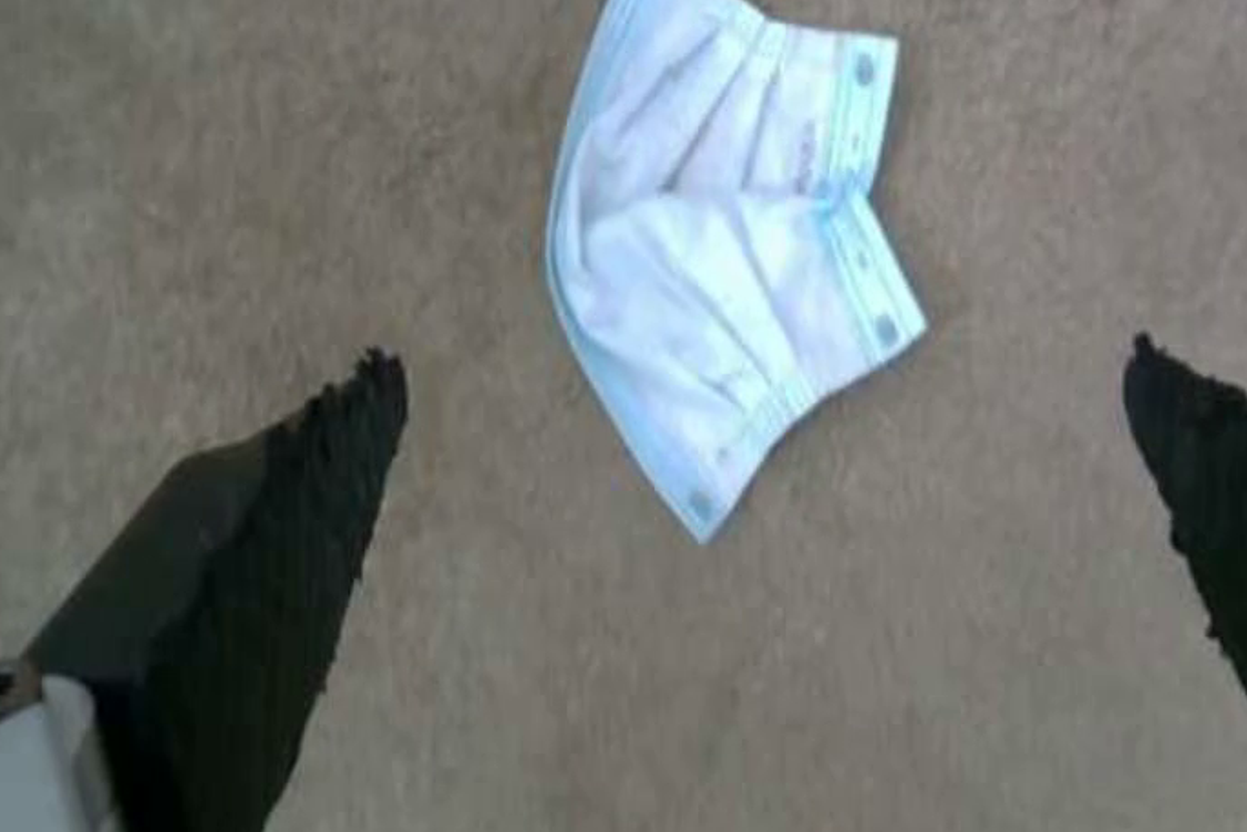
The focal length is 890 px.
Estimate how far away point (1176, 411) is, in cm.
11.4
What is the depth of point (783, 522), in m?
0.267
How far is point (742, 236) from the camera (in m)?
0.272
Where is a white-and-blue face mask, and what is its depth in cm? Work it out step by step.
Pixel: (726, 281)
Edges: (548, 242), (869, 210)
Span in pixels = √((869 − 548)² + (242 − 210)²) = 323 px
True span ≈ 10.0 cm
Depth = focal length × true span / span in pixels = 890 × 10.0 / 323 = 27.6 cm
